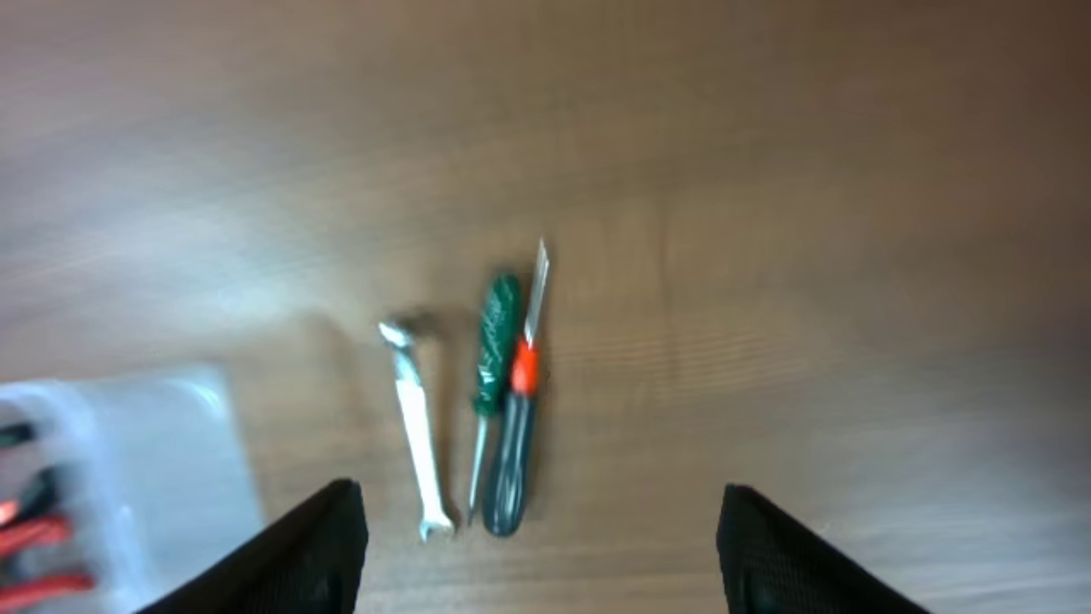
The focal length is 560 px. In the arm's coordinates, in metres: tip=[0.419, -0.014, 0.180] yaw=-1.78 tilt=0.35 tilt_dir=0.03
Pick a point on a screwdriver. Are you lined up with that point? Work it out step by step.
Screwdriver: at (505, 488)
Going straight down, the gripper lands at: (575, 340)
Offset right in the image ≈ -0.035 m
Offset up in the image ≈ -0.077 m
Image right, in the arm's axes = (cos(yaw), sin(yaw)) = (cos(-1.78), sin(-1.78)) = (-0.208, -0.978)
Image up, in the arm's axes = (-sin(yaw), cos(yaw)) = (0.978, -0.208)
Move = offset right × image right + offset up × image up = -0.035 × (-0.208, -0.978) + (-0.077) × (0.978, -0.208) = (-0.068, 0.050) m
New position = tip + move = (0.419, -0.014) + (-0.068, 0.050) = (0.351, 0.036) m
Distance to move = √((-0.068)² + 0.050²) = 0.084 m
Lined up (within 0.02 m)? 0.084 ≥ 0.02, so no
